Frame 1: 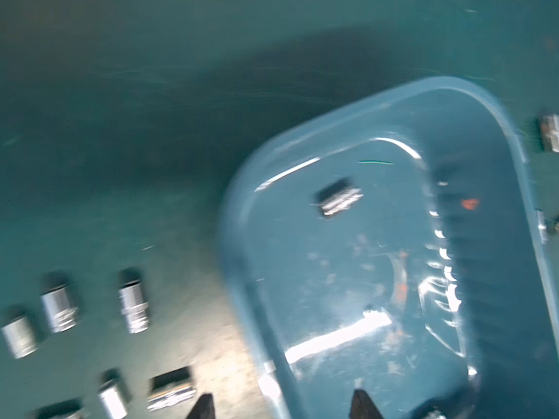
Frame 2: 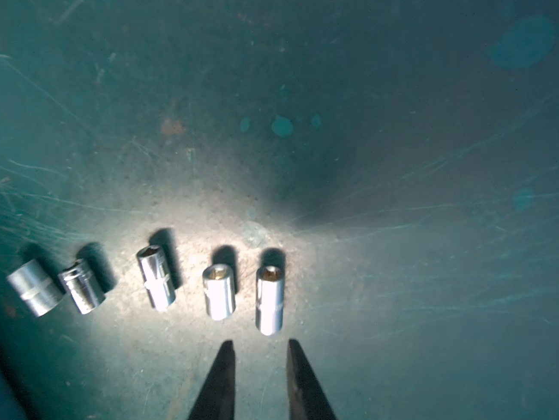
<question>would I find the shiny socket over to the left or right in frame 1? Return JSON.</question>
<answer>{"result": "left"}</answer>
